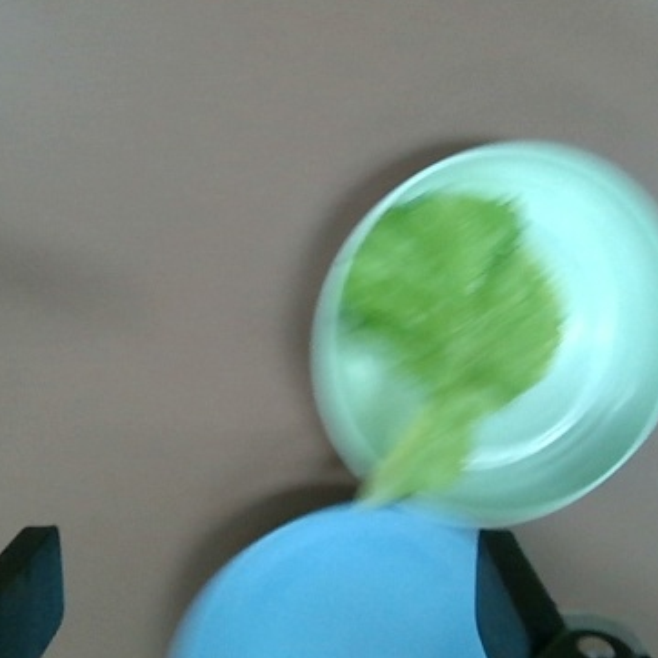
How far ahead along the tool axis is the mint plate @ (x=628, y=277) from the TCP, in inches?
8.6 in
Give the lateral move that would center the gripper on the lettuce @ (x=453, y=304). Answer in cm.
Right by 8.0 cm
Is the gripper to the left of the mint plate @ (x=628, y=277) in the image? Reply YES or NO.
YES
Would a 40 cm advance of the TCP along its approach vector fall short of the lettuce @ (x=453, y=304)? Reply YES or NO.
NO
